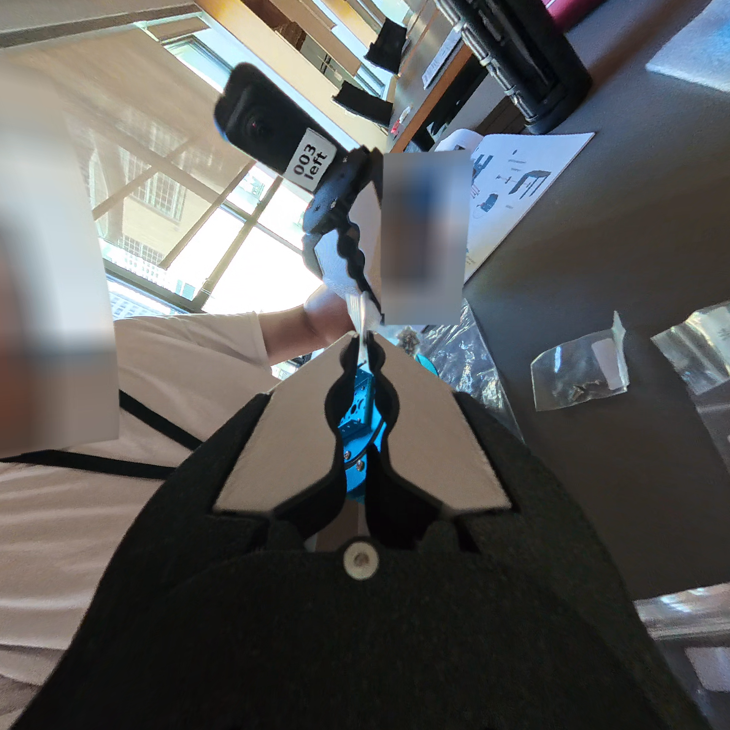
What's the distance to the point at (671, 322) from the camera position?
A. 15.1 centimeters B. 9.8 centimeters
A
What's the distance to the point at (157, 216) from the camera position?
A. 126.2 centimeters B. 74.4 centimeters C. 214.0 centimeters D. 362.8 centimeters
C
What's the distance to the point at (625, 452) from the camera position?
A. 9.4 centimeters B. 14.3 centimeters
B
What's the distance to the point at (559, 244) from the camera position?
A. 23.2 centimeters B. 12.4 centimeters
A
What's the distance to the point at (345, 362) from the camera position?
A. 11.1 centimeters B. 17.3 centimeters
A
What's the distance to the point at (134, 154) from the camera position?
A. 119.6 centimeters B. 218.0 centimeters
B
